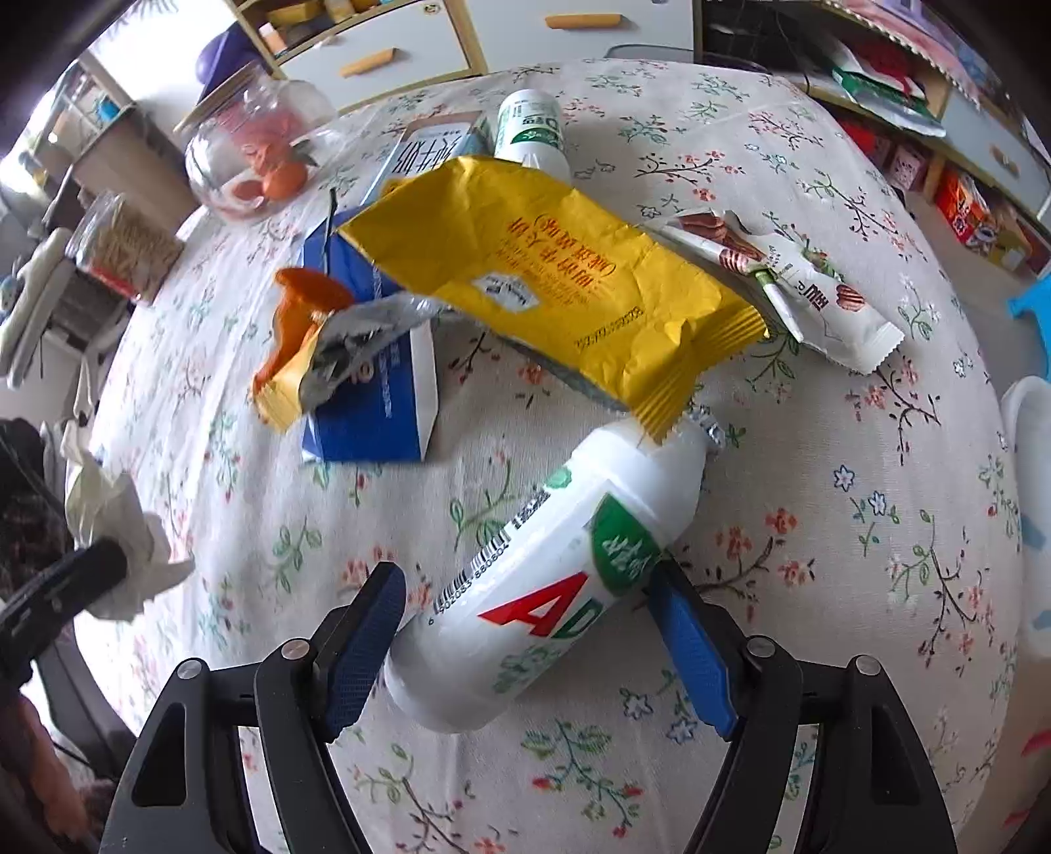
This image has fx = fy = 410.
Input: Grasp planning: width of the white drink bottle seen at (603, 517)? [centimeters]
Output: about 3.2 cm
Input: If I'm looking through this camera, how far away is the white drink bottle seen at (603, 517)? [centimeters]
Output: about 9.1 cm
